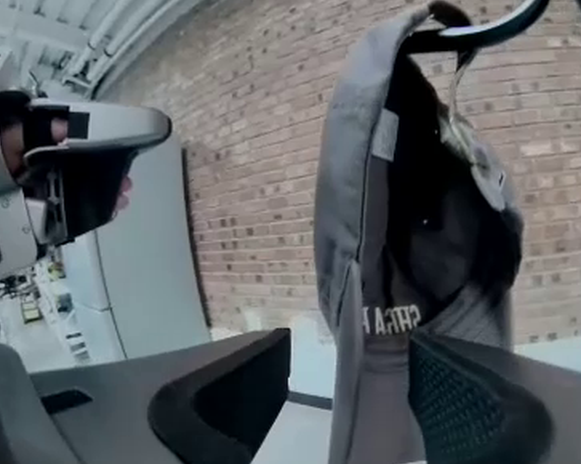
Of the two, the spot at pixel (543, 279) and the spot at pixel (218, 152), the one nearest the camera is the spot at pixel (543, 279).
The distance from the camera to the spot at pixel (264, 231) is 1144 millimeters.
The spot at pixel (197, 32) appears at a camera distance of 1266 millimeters.
The distance from the camera to the spot at pixel (240, 108) is 1129 millimeters.
Looking at the spot at pixel (375, 23) and the spot at pixel (132, 100), the camera sits closer to the spot at pixel (375, 23).
Straight-line distance, the spot at pixel (132, 100) to the spot at pixel (218, 152): 1243 millimeters.
